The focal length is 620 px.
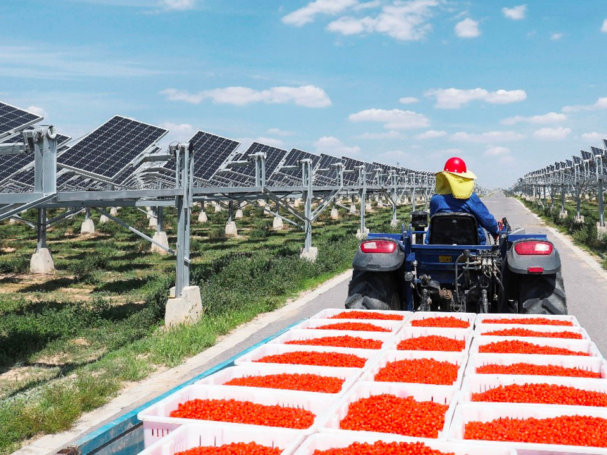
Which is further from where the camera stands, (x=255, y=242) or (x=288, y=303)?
(x=255, y=242)

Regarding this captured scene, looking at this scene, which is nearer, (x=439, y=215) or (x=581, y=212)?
(x=439, y=215)

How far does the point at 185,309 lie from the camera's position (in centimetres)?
1080

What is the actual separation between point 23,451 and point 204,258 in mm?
15816

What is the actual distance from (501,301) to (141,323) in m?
6.30

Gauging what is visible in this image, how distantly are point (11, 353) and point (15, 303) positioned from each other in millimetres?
4369

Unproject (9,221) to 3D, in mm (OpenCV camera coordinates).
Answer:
(-19765, -403, 40567)

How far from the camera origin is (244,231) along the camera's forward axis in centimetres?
3281

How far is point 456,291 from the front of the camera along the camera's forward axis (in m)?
7.24

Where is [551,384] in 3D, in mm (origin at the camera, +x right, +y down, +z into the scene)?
(1520, 964, 3836)

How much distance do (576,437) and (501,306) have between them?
4844mm

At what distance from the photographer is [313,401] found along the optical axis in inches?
140

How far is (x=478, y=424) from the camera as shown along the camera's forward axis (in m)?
3.25

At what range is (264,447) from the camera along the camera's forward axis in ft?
9.77

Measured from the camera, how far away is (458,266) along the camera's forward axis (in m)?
7.48

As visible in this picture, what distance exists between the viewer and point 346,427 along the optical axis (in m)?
3.30

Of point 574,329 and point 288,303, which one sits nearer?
point 574,329

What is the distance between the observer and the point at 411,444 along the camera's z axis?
114 inches

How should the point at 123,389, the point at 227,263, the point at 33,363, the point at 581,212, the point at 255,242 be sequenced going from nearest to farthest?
the point at 123,389 → the point at 33,363 → the point at 227,263 → the point at 255,242 → the point at 581,212

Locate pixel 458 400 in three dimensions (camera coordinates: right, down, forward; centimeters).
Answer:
(87, 98, 350)

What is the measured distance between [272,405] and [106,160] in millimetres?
14907

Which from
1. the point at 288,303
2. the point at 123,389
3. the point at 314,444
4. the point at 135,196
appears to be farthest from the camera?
the point at 288,303

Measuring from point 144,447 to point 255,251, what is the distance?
1982 cm
